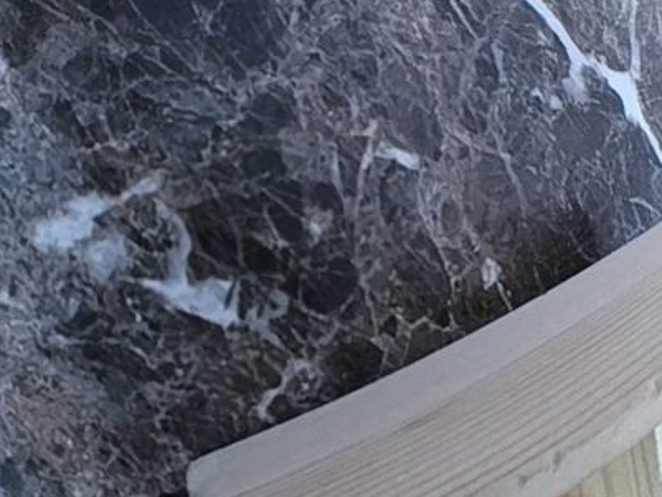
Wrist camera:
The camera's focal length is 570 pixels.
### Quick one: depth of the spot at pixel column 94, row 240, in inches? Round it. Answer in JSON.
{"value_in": 4}

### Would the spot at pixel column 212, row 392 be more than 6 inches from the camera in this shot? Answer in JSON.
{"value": false}

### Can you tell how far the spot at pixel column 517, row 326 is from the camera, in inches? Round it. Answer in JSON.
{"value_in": 5}

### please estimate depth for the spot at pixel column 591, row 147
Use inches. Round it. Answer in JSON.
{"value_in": 6}

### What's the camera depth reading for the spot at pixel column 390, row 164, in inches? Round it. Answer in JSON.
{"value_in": 5}

